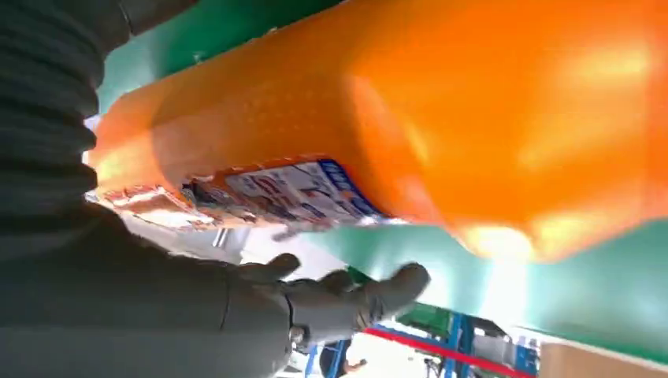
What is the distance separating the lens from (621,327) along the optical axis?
0.386 meters
